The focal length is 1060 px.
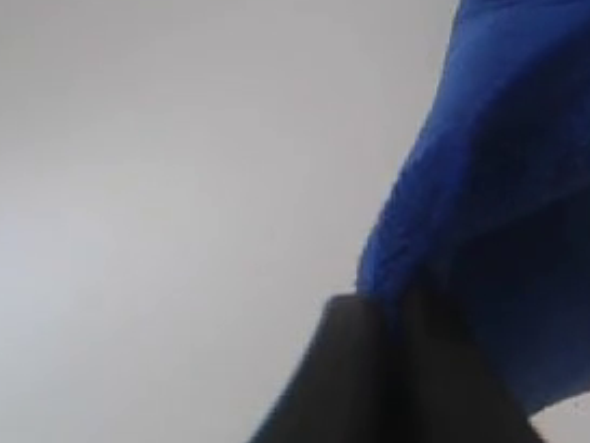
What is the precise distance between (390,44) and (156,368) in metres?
0.182

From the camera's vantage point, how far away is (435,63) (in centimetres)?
39.6

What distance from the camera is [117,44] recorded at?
467 mm

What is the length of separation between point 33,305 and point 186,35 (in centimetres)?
15.3

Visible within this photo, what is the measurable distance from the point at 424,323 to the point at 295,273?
335 mm

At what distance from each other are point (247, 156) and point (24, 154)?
0.392ft

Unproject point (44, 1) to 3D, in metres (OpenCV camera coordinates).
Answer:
(-0.113, -0.100, 0.483)

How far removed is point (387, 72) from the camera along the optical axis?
40.7 cm

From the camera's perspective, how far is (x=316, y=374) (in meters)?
0.098

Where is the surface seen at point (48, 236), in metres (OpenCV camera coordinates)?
(-0.112, 0.006, 0.504)

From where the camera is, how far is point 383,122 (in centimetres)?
41.1

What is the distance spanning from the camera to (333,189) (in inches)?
16.80

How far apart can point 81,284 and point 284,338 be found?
10.6 centimetres

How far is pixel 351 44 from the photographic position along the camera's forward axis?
41.2cm

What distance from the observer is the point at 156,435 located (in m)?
0.491

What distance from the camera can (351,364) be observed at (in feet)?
0.328

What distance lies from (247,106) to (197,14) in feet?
0.149

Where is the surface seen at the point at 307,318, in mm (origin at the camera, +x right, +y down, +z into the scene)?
(6, 39, 442)
